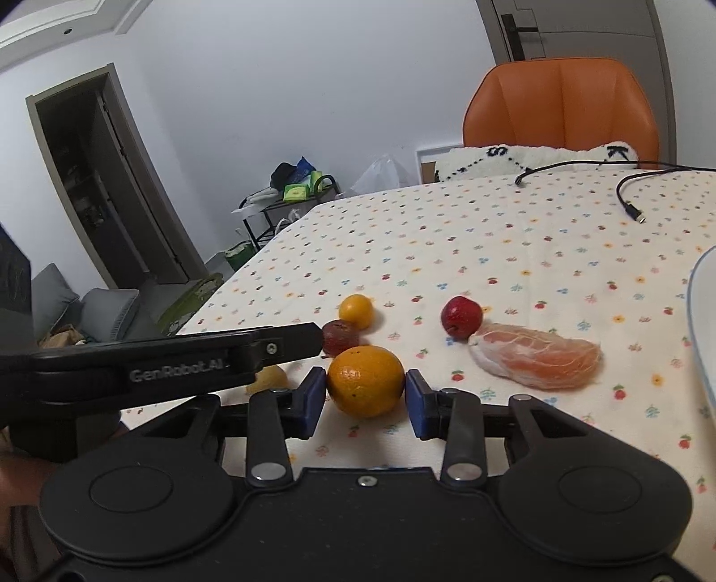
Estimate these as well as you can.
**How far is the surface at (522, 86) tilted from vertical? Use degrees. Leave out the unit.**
28

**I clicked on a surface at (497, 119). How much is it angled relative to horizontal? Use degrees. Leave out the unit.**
71

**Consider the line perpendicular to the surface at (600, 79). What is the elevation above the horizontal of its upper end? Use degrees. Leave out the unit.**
30

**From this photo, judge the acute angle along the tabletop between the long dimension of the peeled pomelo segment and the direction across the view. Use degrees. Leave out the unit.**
38

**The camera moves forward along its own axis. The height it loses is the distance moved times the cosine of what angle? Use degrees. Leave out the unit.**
59

